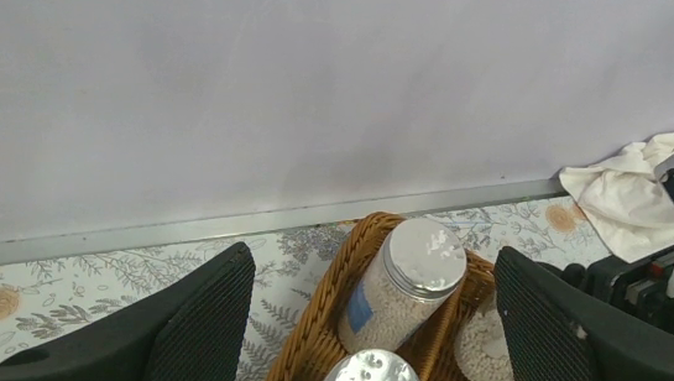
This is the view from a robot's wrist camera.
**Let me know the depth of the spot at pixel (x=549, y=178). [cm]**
67.9 cm

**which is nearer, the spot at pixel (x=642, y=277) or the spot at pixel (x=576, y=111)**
the spot at pixel (x=642, y=277)

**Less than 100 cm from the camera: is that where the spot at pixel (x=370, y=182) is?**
yes

